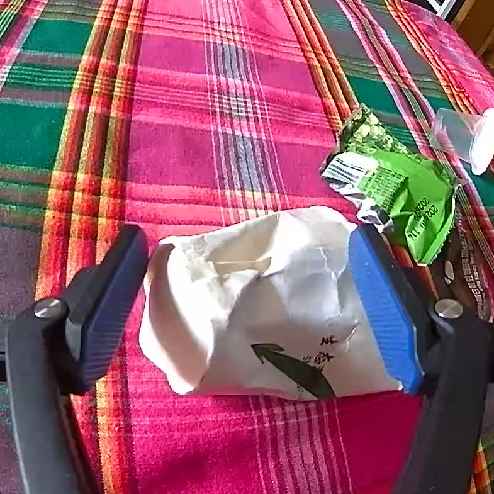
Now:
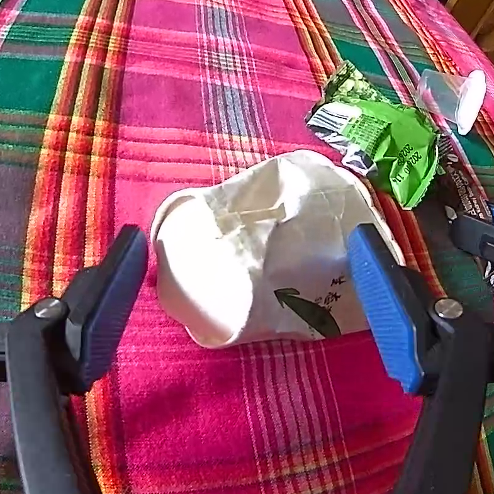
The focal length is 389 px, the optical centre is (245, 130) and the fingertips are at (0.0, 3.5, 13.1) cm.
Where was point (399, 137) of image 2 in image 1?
[416, 191]
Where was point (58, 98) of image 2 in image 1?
[62, 152]
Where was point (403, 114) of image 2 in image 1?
[420, 166]
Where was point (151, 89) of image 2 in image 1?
[160, 140]
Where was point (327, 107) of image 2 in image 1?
[342, 157]
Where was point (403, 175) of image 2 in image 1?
[419, 230]
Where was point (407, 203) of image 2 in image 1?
[422, 258]
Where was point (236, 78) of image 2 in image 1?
[248, 126]
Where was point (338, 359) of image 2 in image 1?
[350, 421]
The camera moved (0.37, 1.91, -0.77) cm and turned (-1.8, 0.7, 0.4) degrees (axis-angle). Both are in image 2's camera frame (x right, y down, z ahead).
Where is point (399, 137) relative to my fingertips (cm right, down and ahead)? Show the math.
Match in image 1: (416, 191)
Lens distortion: too large to triangulate
Estimated depth ~ 17.8 cm
Right of the camera ~ 7.5 cm
Down from the camera ~ 0.4 cm
Offset = (right, down, depth) - fingertips = (7.5, 0.4, 17.8) - (0.0, 3.5, 13.1) = (7.5, -3.1, 4.7) cm
Between the fingers? no
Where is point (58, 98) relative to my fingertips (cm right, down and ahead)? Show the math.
Match in image 1: (62, 152)
Lens distortion: too large to triangulate
Estimated depth ~ 15.6 cm
Right of the camera ~ -8.2 cm
Down from the camera ~ -1.4 cm
Offset = (right, down, depth) - fingertips = (-8.2, -1.4, 15.6) - (0.0, 3.5, 13.1) = (-8.2, -4.9, 2.5) cm
Between the fingers? no
